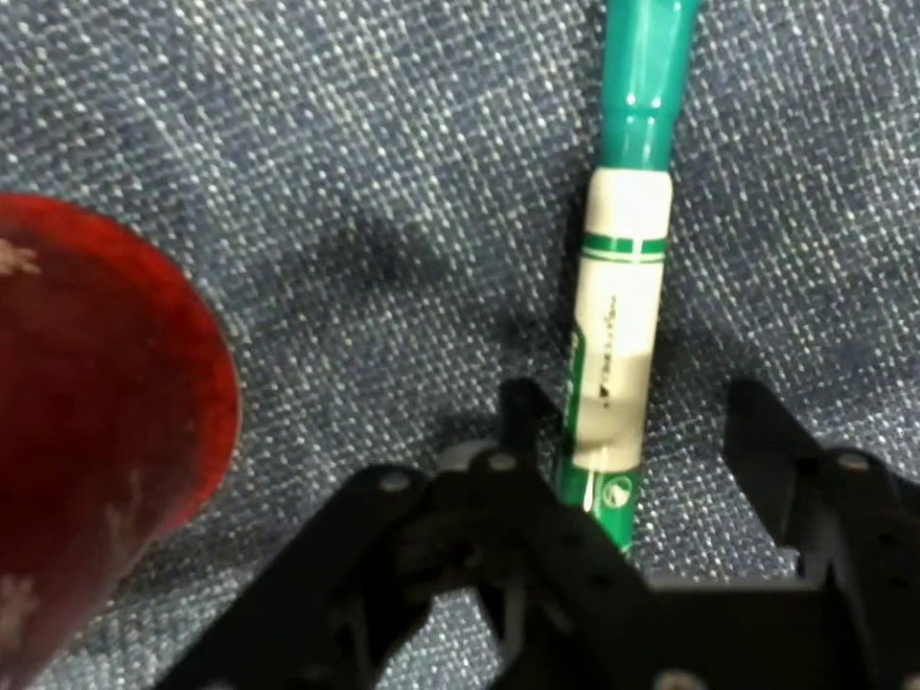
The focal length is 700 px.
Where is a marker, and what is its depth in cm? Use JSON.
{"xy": [624, 315], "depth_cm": 14.5}
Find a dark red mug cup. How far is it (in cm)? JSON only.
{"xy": [43, 384], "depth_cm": 10.4}
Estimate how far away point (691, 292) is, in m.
0.158
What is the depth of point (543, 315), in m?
0.155
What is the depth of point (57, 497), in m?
0.098
